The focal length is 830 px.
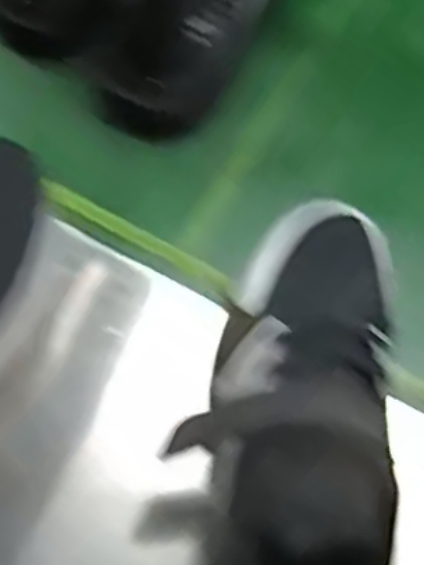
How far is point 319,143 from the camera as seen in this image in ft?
1.829

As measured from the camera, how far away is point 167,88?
1.675 feet

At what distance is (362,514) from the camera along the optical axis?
373 mm

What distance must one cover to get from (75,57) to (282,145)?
143 mm

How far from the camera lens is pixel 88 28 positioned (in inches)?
21.15

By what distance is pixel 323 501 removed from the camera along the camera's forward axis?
376 millimetres

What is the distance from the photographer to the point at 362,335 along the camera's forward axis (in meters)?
0.413

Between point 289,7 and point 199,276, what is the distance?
0.202 m

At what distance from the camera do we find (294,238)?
1.481 ft

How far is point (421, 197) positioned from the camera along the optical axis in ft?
1.851

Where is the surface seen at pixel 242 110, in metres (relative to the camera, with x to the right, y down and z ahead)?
(0.019, -0.108, 0.549)

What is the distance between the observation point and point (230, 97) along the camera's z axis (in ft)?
1.804

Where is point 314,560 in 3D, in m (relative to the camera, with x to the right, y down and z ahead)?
(0.048, 0.129, 0.372)

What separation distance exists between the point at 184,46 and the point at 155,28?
19 millimetres

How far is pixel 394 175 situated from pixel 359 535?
0.272 m

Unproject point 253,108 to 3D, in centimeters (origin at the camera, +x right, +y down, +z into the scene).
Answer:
(2.6, -10.9, 54.9)

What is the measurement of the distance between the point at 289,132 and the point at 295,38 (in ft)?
0.189
